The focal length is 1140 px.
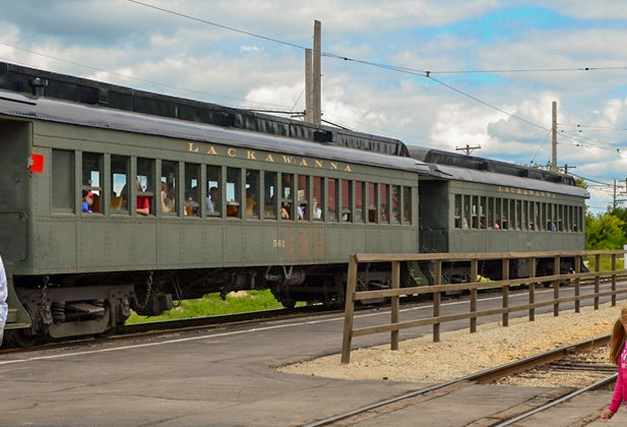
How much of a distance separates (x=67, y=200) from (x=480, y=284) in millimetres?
6460

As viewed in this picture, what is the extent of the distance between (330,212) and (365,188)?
191cm

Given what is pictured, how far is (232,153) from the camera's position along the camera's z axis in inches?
765

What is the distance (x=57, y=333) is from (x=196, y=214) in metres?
3.47

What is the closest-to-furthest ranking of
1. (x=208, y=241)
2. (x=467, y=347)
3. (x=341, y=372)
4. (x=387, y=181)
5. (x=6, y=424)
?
(x=6, y=424), (x=341, y=372), (x=467, y=347), (x=208, y=241), (x=387, y=181)

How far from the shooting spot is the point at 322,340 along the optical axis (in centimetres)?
1690

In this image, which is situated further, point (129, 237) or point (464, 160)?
point (464, 160)

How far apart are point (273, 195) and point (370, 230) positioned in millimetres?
4562

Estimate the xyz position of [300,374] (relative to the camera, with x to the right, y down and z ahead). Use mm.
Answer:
(-149, 1812, 12849)

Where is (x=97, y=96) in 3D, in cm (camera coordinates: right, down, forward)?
(-319, -173, 1676)

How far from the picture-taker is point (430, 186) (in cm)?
2995

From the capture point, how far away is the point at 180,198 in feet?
59.0

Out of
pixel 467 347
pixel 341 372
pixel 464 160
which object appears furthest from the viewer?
pixel 464 160

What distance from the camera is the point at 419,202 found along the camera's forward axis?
96.5ft

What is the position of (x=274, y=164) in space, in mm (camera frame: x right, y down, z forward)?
(-706, -900, 20875)

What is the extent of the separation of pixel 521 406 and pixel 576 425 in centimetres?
119

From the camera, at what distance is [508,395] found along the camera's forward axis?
11351 mm

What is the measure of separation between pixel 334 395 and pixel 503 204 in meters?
23.4

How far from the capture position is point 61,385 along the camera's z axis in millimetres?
11571

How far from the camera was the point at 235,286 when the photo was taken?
67.3 feet

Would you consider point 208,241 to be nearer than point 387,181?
Yes

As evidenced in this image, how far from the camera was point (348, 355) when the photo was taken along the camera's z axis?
45.4ft

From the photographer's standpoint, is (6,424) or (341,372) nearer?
(6,424)
